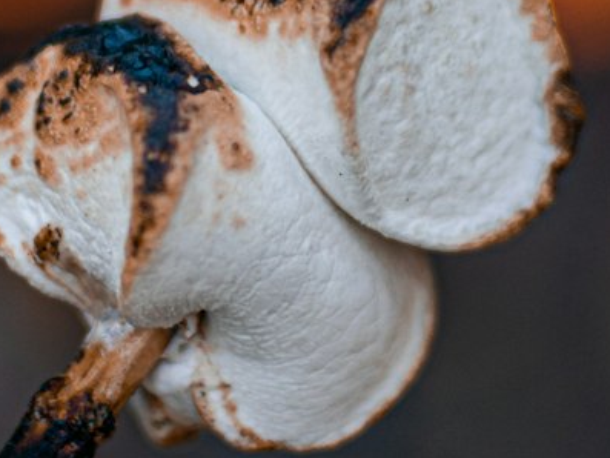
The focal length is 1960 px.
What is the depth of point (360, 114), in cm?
14.3
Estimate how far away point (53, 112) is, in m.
0.143
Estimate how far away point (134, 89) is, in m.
0.139
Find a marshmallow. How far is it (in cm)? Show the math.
Pixel: (191, 238)
Endpoints: (0, 76), (386, 406)
Size in the image = sqrt((386 - 0)^2 + (406 - 76)^2) = 508 px
Real size ≈ 3.8 cm
Depth = focal length * real size / size in the image = 1960 * 3.8 / 508 = 14.7 cm
